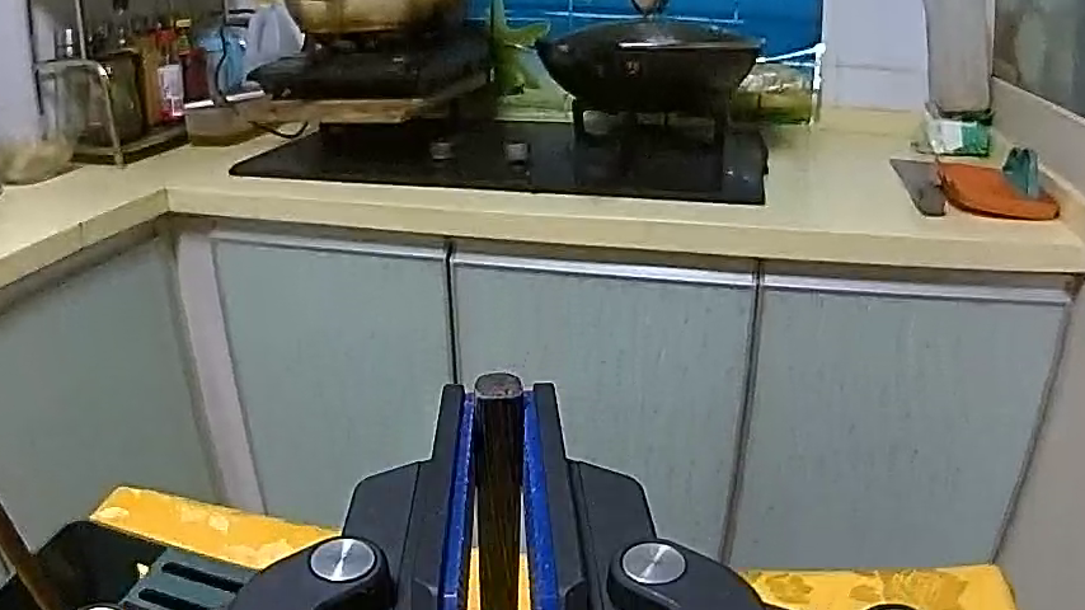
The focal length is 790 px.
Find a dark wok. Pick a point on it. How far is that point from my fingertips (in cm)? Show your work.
Where the fingertips would meet: at (504, 439), depth ≈ 12.9 cm
Dark wok: at (656, 66), depth ≈ 93.4 cm
Ahead = object depth − fingertip depth = 93.4 − 12.9 = 80.5 cm
Right of the fingertips ≈ 19.2 cm
Down from the fingertips ≈ -22.7 cm
Straight-line distance = √(ahead² + right² + down²) = √(80.5² + 19.2² + (-22.7)²) = 85.8 cm
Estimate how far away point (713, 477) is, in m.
0.906
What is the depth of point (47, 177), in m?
1.128
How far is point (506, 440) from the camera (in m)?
0.109
